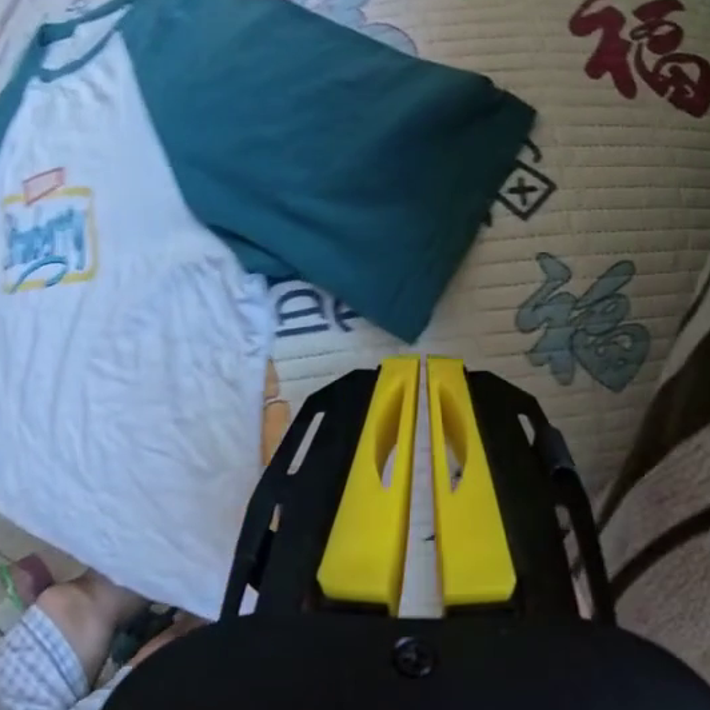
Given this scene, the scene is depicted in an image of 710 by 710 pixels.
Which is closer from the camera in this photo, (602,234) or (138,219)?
(602,234)

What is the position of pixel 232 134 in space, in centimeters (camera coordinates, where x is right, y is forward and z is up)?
(-8.4, 21.9, 14.2)

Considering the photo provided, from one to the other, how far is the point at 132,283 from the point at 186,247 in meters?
0.061

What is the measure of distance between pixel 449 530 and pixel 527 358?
0.162 metres

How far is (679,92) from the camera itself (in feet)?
0.483

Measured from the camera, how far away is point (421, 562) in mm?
238

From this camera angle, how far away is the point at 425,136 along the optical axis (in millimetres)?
190

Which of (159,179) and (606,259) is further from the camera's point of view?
(159,179)

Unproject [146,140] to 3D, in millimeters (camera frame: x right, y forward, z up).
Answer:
(-163, 238, 158)

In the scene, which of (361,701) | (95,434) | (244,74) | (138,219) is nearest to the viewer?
(361,701)

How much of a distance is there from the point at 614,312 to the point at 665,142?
120 millimetres

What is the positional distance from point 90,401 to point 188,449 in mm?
125

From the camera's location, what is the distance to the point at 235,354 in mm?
246

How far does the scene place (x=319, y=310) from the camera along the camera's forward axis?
22.7 cm

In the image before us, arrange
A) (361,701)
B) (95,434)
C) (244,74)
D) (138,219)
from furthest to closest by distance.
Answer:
1. (95,434)
2. (138,219)
3. (244,74)
4. (361,701)

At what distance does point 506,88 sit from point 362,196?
0.363 ft

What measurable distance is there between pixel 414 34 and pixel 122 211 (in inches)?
9.52

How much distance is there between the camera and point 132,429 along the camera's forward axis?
0.961 ft

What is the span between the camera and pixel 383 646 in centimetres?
4.4

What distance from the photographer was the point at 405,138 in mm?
192

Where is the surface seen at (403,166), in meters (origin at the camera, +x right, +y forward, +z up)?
(0.024, 0.196, 0.106)

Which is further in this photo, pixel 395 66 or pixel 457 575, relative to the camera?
pixel 395 66

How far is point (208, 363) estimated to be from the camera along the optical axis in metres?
0.253
